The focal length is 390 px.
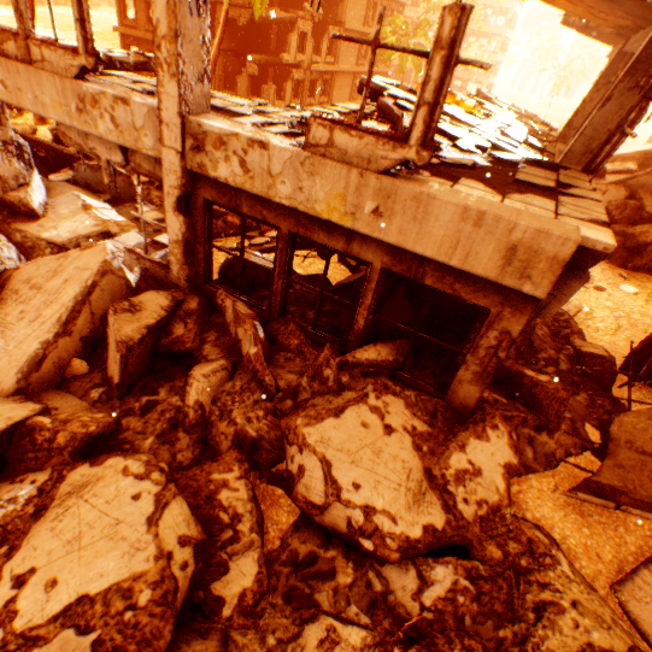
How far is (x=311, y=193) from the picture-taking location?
4656 millimetres

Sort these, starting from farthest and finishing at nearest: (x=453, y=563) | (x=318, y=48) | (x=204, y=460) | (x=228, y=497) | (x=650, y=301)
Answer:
(x=318, y=48), (x=650, y=301), (x=204, y=460), (x=228, y=497), (x=453, y=563)

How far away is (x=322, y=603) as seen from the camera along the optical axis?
3.64 m

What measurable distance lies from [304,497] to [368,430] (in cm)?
104

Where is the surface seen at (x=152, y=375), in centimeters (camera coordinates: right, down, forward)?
(-266, 75, 578)

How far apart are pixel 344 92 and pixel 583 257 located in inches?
1597

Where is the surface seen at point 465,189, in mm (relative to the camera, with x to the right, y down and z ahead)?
(1578, -1550, 4431)

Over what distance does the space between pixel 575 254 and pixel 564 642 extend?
345cm

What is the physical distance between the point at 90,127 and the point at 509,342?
675 centimetres

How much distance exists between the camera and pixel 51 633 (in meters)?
2.55

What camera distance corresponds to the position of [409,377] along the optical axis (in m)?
5.59

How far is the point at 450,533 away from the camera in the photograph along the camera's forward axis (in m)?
4.21

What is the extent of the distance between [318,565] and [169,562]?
1654 mm

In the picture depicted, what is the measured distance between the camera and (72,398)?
17.4 ft

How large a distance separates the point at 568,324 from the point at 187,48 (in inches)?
314

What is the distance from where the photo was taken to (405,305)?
6.48 m

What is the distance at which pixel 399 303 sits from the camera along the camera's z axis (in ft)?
21.0

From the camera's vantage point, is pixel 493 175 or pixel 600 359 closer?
pixel 493 175

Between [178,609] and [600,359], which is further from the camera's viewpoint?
[600,359]

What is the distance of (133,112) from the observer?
528 cm

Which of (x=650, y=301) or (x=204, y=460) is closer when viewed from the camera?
(x=204, y=460)

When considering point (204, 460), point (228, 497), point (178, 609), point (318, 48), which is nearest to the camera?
point (178, 609)

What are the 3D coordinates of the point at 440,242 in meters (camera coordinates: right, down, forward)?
(1.24, -0.91, 4.25)
